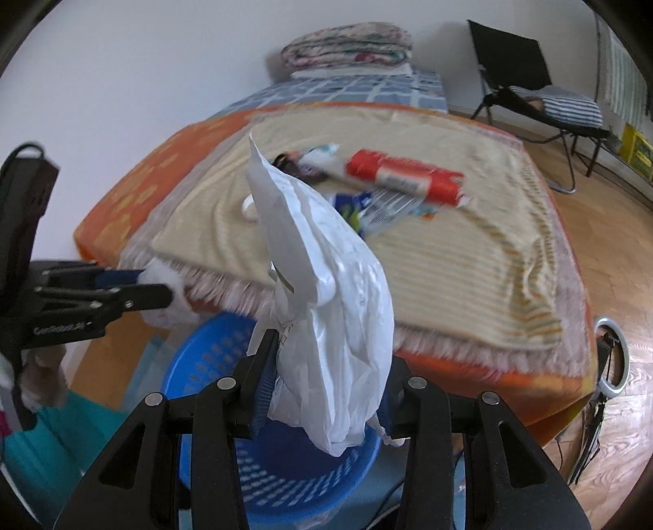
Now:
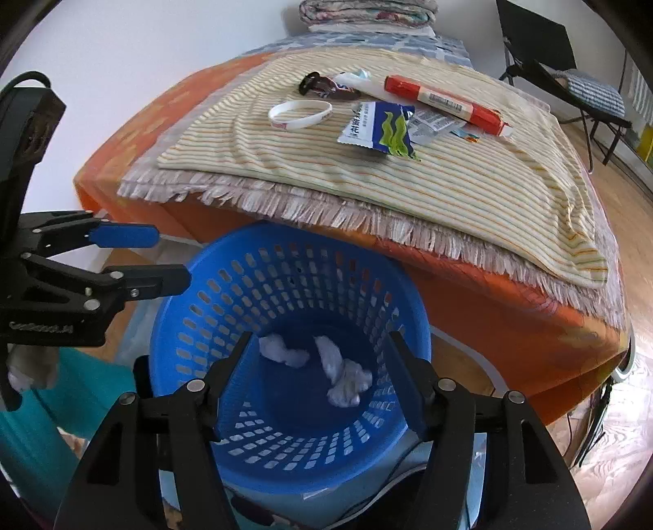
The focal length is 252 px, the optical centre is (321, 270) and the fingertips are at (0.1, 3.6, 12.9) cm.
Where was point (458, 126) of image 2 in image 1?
[416, 203]
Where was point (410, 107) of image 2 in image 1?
[367, 193]
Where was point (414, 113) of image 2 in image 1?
[372, 198]
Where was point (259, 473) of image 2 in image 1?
[252, 509]
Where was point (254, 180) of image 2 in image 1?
[232, 279]
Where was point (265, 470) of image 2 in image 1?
[257, 506]
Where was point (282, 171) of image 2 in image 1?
[254, 273]
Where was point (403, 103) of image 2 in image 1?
[363, 185]
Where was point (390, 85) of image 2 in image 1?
[351, 169]
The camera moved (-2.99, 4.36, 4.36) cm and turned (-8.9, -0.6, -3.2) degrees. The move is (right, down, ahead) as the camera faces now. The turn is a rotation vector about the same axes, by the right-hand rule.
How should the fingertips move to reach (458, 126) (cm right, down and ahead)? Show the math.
Same point in image 1: (416, 203)
Lens distortion: too large to triangulate
Estimated depth: about 19.8 cm
Right of the camera: about 14.1 cm
Down from the camera: about -14.8 cm
From the fingertips = (right, down, depth) - fingertips = (14.1, -14.8, 19.8) - (0.1, 3.6, 12.9) = (14.0, -18.4, 6.9) cm
Between the fingers? no
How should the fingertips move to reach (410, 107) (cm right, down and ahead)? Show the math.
Same point in image 1: (367, 193)
Lens distortion: too large to triangulate
Estimated depth: about 19.9 cm
Right of the camera: about 8.9 cm
Down from the camera: about -16.2 cm
From the fingertips = (right, down, depth) - fingertips = (8.9, -16.2, 19.9) - (0.1, 3.6, 12.9) = (8.8, -19.8, 7.0) cm
Between the fingers? no
